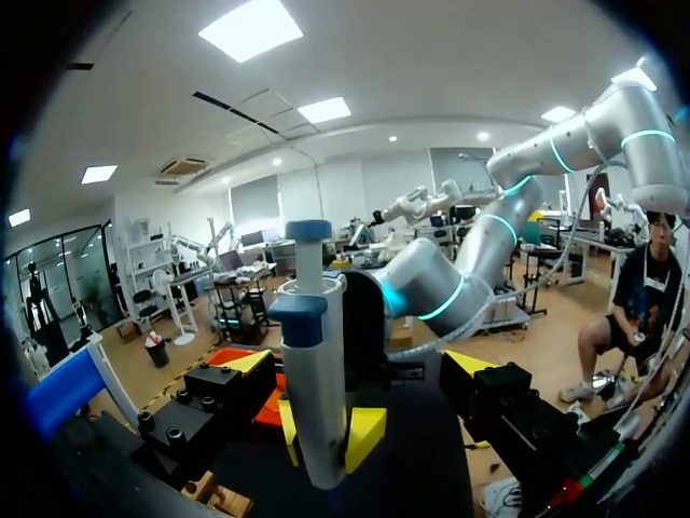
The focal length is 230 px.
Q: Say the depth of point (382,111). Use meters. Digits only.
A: 2.73
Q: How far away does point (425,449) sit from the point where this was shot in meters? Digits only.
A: 0.28
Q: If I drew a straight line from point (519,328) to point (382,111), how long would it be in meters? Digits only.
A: 3.24
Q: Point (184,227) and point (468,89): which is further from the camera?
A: point (184,227)
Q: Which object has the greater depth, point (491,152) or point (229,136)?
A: point (491,152)
